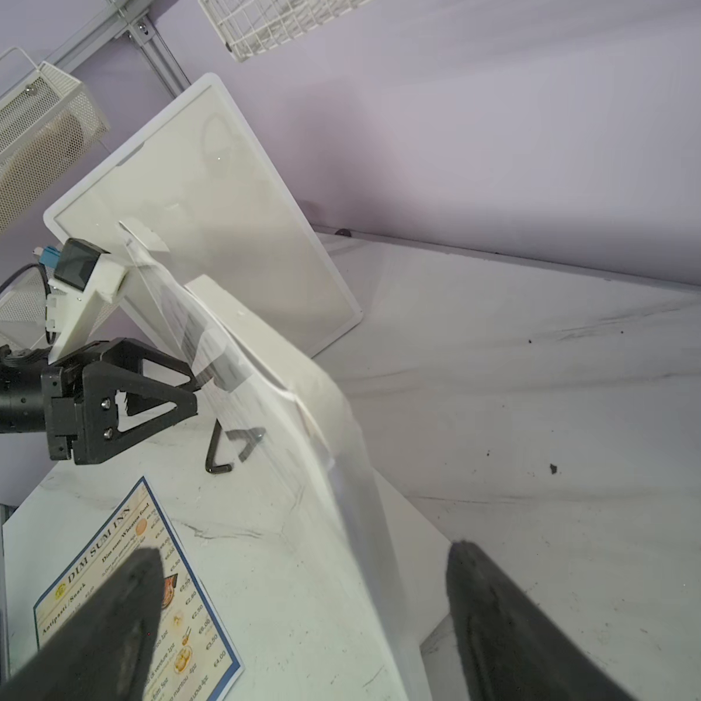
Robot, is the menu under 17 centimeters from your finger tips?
No

